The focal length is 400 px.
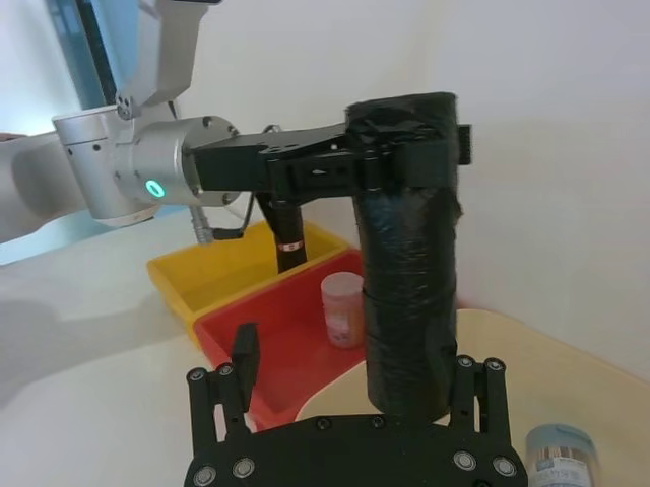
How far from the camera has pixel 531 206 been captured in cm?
34.4

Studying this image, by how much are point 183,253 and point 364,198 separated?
1.607 feet

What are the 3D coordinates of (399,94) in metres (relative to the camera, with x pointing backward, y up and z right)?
(-0.416, 0.156, 0.080)

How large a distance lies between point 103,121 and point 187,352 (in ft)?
1.06

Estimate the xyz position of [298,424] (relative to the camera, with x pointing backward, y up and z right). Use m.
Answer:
(-0.113, -0.051, -0.007)

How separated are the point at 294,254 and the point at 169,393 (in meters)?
0.24

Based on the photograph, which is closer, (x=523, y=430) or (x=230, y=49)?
(x=523, y=430)

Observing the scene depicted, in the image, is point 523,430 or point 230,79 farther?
point 230,79

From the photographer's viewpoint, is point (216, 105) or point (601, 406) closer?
point (601, 406)

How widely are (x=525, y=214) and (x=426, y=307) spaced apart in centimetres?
22.3

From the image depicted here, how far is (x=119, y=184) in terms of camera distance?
27.1 cm

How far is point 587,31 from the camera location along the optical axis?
27.0cm

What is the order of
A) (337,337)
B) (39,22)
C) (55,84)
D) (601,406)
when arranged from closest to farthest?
(601,406)
(337,337)
(39,22)
(55,84)

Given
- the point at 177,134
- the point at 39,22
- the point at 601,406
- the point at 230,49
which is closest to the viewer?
the point at 177,134

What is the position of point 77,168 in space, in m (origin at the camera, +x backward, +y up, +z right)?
(-0.274, 0.052, -0.170)

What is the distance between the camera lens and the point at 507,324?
38.7cm

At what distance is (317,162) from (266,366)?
353 millimetres

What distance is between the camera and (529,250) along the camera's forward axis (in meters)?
0.36

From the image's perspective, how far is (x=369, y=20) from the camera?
41.5cm

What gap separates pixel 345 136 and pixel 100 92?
1.81 meters

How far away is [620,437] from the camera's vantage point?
0.31 metres

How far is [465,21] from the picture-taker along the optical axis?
1.096 feet

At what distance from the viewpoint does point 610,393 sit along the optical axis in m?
0.32
